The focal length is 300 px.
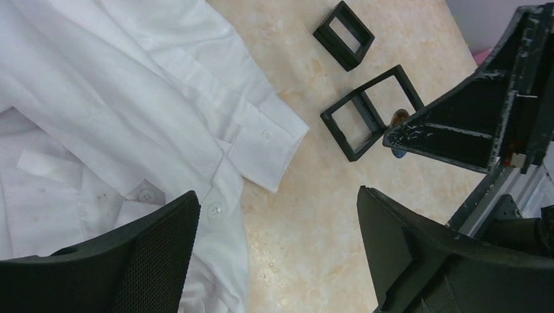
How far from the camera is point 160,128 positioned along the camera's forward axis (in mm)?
193

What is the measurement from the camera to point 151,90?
0.662 ft

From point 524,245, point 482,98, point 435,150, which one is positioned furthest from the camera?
point 524,245

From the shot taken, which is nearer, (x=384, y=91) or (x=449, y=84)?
(x=384, y=91)

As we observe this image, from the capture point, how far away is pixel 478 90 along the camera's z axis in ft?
0.629

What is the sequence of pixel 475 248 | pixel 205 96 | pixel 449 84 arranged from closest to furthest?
1. pixel 475 248
2. pixel 205 96
3. pixel 449 84

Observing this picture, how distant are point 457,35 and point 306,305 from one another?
599 mm

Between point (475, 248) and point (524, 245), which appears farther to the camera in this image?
point (524, 245)

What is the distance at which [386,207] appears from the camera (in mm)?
115

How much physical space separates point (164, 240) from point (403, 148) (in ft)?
0.636

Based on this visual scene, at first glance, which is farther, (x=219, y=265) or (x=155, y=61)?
(x=155, y=61)

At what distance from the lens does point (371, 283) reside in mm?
327

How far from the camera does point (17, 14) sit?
5.52 inches

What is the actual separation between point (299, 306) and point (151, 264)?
224 mm

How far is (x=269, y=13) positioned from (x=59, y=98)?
269 millimetres

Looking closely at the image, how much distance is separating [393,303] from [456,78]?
22.20 inches

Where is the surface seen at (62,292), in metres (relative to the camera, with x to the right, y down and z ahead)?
(-0.040, 0.025, 0.055)

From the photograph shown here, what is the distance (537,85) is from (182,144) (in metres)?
0.224

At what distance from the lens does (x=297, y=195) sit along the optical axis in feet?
1.008

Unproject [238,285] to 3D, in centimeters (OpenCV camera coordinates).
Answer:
(-2.9, 9.9, 22.7)

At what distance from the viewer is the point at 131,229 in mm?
95

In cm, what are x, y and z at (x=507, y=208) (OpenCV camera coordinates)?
(39.6, 9.0, 49.8)

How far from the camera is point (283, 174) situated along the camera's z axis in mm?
305
